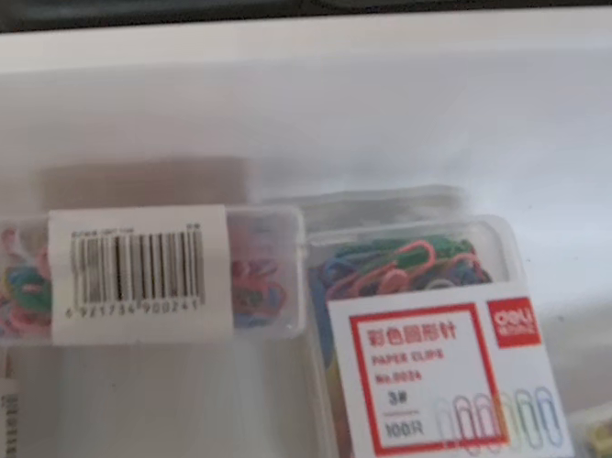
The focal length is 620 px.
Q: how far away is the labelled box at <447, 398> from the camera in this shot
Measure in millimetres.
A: Estimated at 148 millimetres.
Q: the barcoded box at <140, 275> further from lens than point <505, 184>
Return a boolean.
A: false
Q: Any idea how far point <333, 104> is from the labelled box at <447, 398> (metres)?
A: It's about 0.066 metres.
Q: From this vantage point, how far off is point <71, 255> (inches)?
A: Roughly 4.4 inches from the viewpoint.
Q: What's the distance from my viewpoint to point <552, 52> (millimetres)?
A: Its depth is about 121 millimetres.
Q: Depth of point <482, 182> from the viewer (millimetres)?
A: Maybe 163 millimetres.
